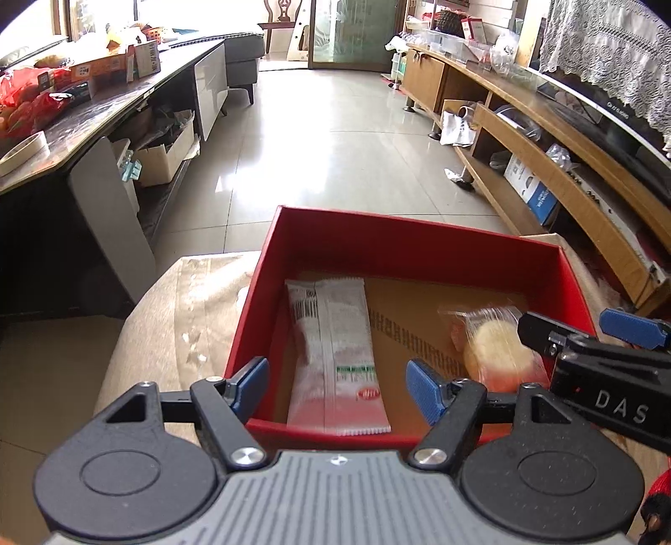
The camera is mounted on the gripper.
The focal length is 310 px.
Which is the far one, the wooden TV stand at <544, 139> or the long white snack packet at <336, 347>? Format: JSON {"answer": "wooden TV stand"}
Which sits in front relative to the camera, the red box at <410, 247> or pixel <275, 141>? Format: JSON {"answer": "red box at <410, 247>"}
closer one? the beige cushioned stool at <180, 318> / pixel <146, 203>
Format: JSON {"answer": "beige cushioned stool at <180, 318>"}
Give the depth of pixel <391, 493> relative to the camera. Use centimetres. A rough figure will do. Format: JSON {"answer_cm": 5}
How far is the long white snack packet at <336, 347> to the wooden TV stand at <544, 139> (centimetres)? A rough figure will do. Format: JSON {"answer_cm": 71}
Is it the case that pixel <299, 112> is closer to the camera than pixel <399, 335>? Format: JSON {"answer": false}
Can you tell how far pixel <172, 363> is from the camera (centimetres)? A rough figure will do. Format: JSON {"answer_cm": 23}
